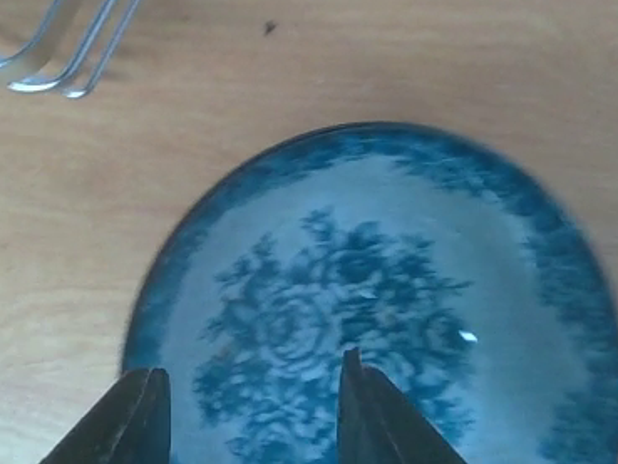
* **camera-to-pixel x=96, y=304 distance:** 26.6 centimeters
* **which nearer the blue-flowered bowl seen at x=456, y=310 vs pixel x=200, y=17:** the blue-flowered bowl seen at x=456, y=310
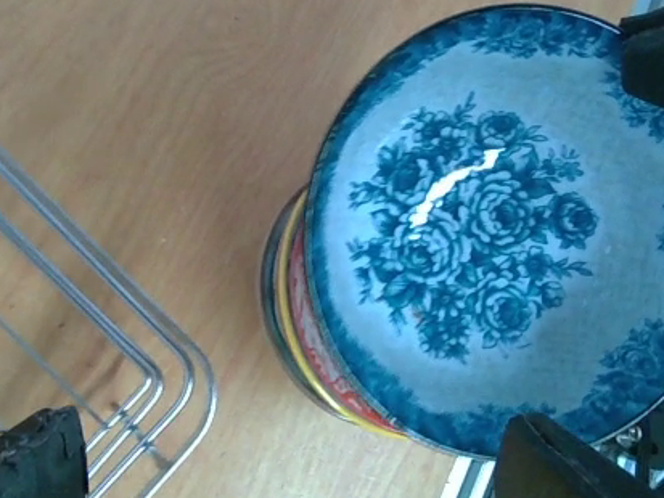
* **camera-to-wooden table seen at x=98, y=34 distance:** 32.1 centimeters
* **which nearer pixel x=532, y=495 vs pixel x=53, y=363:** pixel x=532, y=495
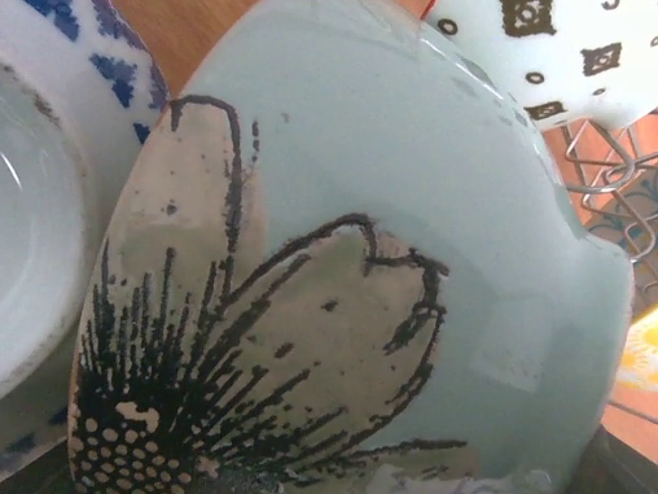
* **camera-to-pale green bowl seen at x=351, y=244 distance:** 6.1 centimeters
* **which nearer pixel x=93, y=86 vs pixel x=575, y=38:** pixel x=93, y=86
